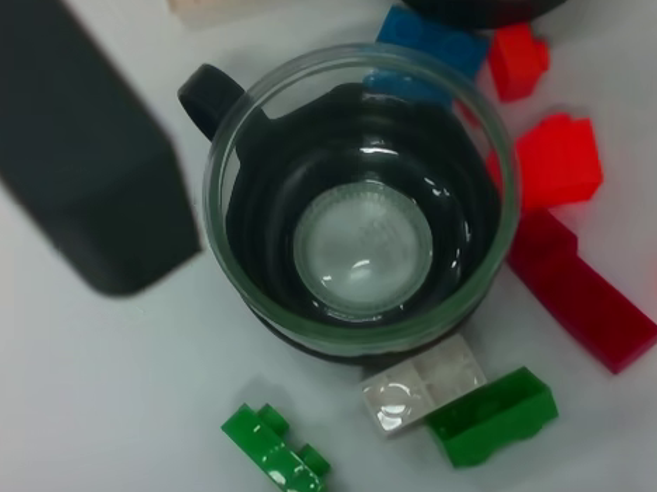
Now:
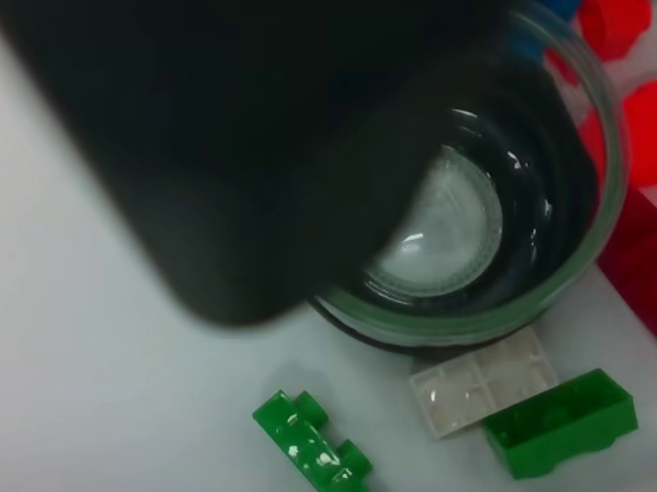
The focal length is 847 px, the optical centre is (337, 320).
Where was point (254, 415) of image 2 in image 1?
[223, 427]
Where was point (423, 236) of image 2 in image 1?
[368, 262]
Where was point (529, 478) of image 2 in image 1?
[469, 466]
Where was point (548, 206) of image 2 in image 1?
[467, 227]
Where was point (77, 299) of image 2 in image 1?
[61, 336]
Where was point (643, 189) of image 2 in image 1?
[550, 209]
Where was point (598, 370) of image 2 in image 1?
[523, 368]
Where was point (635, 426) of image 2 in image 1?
[556, 413]
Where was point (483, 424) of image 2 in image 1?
[425, 421]
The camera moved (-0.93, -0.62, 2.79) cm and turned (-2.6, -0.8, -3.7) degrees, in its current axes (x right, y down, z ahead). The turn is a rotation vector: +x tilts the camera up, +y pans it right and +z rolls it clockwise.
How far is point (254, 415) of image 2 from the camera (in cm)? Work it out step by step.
Match in image 1: (223, 427)
Lens distortion: small
With the camera's turn undone = (223, 427) rotated by (2.6, 0.8, 3.7) degrees = (230, 381)
Disparity in y = 381 - 415 = -34 px
Pixels from centre = 381 - 320 = 61 px
Depth = (focal length * move down - pixels from centre * move ahead) / disparity = (847 * (-0.62) - 61 * 2.79) / (-34) = (-525.14 - 170.19) / (-34) = -695.33 / (-34) = 20.5 cm
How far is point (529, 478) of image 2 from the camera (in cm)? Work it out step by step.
Match in image 1: (469, 466)
Lens distortion: small
With the camera's turn undone = (469, 466) rotated by (2.6, 0.8, 3.7) degrees = (472, 436)
Disparity in x = 472 - 529 = -57 px
Pixels from centre = 472 - 337 = 135 px
Depth = (focal length * move right - pixels from centre * move ahead) / disparity = (847 * (-0.93) - 135 * 2.79) / (-57) = (-787.71 - 376.65) / (-57) = -1164.36 / (-57) = 20.4 cm
